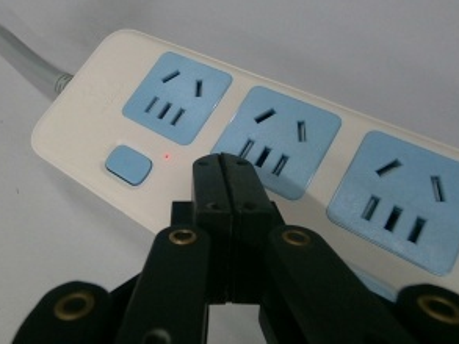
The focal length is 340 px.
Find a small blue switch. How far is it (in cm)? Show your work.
Location: (127, 163)
Edge pixels: (120, 178), (137, 151)
Size in pixels = sqrt((137 - 120)^2 + (178 - 151)^2) = 32 px
Actual size ≈ 1.1 cm
Depth = focal length * actual size / size in pixels = 340 * 1.1 / 32 = 11.7 cm
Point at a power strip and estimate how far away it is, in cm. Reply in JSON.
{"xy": [408, 202], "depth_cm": 9.8}
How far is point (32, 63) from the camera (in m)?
0.20
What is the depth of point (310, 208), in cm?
10.3
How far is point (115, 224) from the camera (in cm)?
14.6
